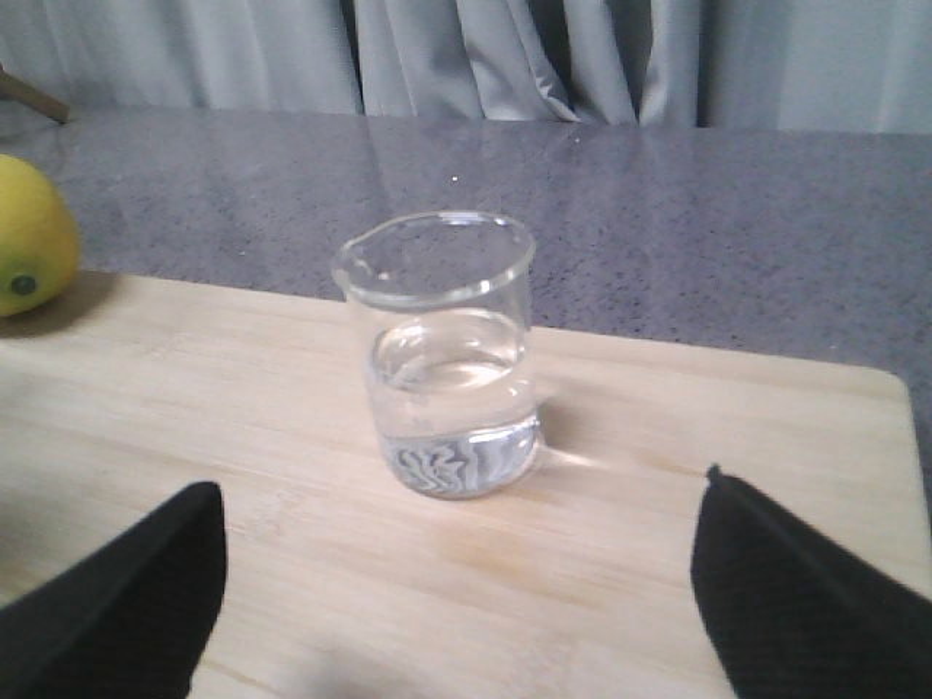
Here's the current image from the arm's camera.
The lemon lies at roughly 28 centimeters from the camera.
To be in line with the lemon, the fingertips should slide 17 centimeters left.
